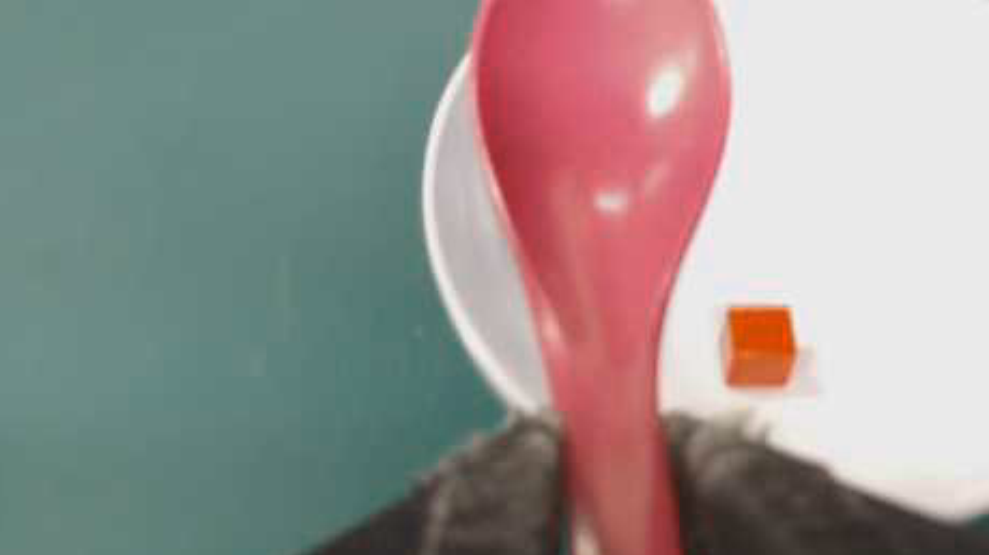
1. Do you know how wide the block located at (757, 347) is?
1.7 cm.
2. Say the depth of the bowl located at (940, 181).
34.1 cm.
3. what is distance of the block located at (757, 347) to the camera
32.3 cm.
